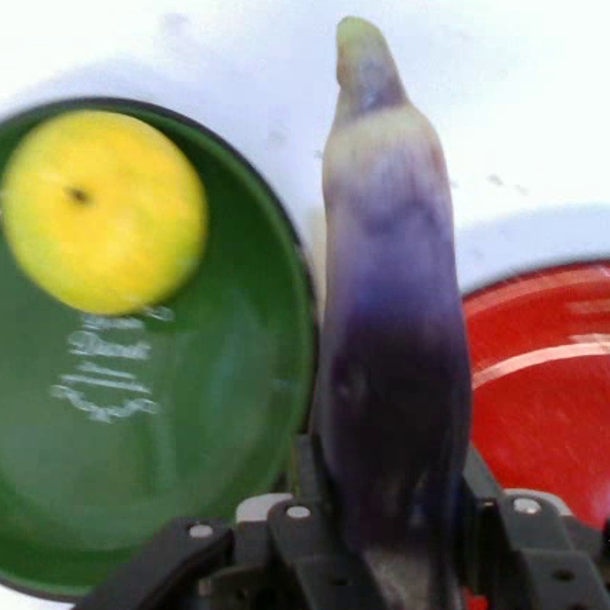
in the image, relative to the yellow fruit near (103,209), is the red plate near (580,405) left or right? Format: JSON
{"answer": "right"}

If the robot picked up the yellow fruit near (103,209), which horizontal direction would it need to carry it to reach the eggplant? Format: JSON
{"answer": "right"}

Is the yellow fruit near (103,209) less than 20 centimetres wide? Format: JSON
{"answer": true}

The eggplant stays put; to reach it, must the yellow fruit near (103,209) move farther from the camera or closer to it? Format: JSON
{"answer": "closer"}

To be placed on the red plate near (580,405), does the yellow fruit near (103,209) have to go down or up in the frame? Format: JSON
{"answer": "down"}

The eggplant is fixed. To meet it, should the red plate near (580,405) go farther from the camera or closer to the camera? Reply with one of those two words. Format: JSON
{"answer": "closer"}

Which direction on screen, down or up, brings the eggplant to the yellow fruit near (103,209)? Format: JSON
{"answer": "up"}

